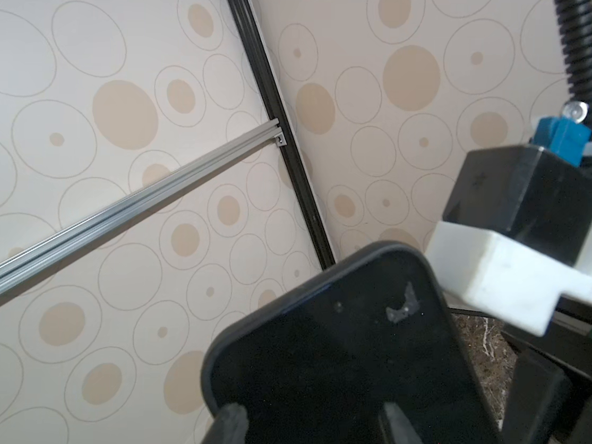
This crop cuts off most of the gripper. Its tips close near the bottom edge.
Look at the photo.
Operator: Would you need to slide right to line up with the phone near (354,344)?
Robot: Yes.
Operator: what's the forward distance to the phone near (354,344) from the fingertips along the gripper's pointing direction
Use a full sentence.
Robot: Ignoring sideways offset, the phone near (354,344) is ahead of the fingertips along the gripper's axis by 0.7 inches.
